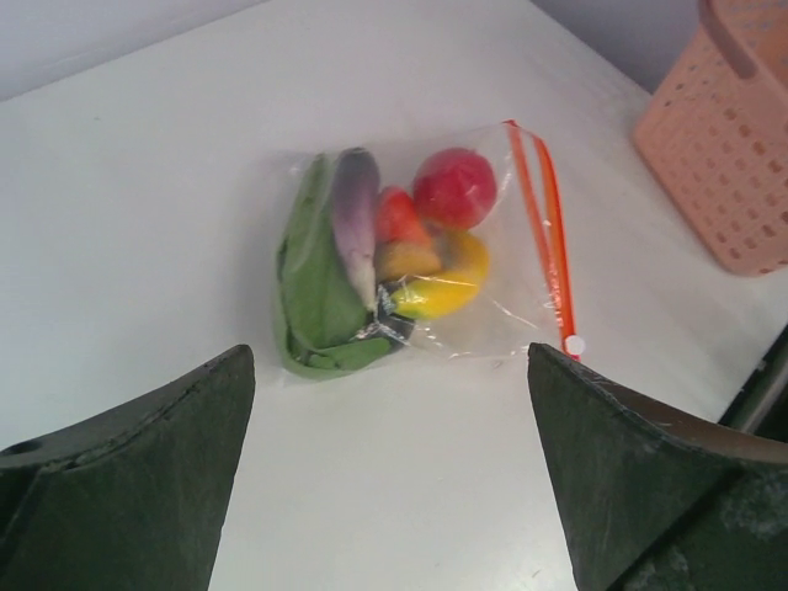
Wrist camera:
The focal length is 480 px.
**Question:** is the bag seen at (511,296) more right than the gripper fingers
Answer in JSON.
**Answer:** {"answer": true}

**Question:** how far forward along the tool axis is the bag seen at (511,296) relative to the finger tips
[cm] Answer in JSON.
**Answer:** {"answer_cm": 22.2}

